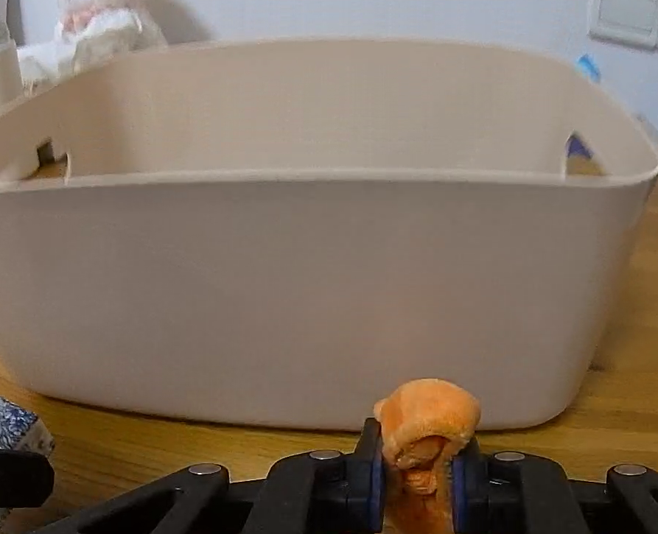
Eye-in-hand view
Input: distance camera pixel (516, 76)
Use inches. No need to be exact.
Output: 12 inches
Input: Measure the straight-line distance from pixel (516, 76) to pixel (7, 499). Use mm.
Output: 318 millimeters
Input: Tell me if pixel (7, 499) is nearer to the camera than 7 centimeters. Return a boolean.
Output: false
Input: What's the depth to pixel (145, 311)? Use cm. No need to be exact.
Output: 18 centimeters
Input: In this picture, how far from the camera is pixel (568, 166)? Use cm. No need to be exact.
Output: 28 centimeters
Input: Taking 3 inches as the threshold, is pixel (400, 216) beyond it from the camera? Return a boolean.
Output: true
